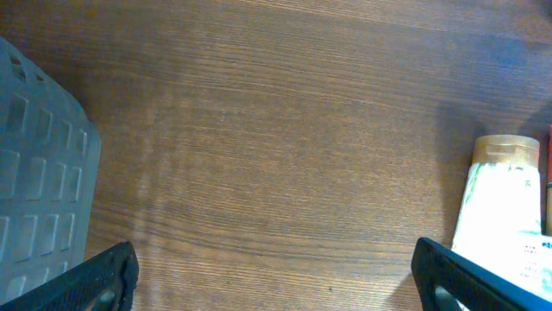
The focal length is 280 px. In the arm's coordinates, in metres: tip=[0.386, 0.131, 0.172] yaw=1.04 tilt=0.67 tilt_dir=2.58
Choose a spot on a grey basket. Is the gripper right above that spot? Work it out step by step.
Grey basket: pixel (50, 143)
Spot straight below the gripper: (271, 230)
Offset right in the image ≈ -0.161 m
Offset up in the image ≈ 0.062 m
Image right, in the arm's axes = (cos(yaw), sin(yaw)) = (cos(1.04), sin(1.04)) = (0.506, 0.862)
Image up, in the arm's axes = (-sin(yaw), cos(yaw)) = (-0.862, 0.506)
Move = offset right · image right + offset up · image up = -0.161 · (0.506, 0.862) + 0.062 · (-0.862, 0.506) = (-0.135, -0.107) m
New position = tip + move = (0.386, 0.131) + (-0.135, -0.107) = (0.251, 0.024) m
Distance to move = √((-0.135)² + (-0.107)²) = 0.172 m
Lined up (within 0.02 m)? 0.172 ≥ 0.02, so no
